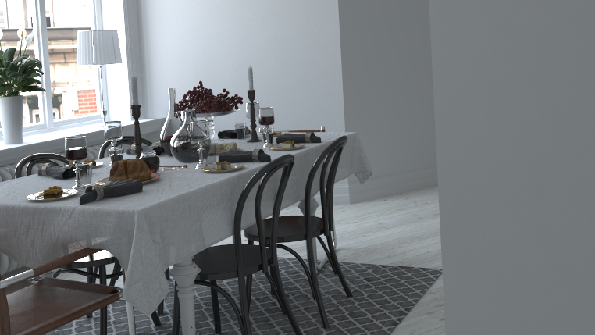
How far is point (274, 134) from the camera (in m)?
4.245
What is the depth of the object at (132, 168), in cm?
286.5
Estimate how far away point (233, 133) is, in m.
4.274
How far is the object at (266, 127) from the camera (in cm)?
371.0
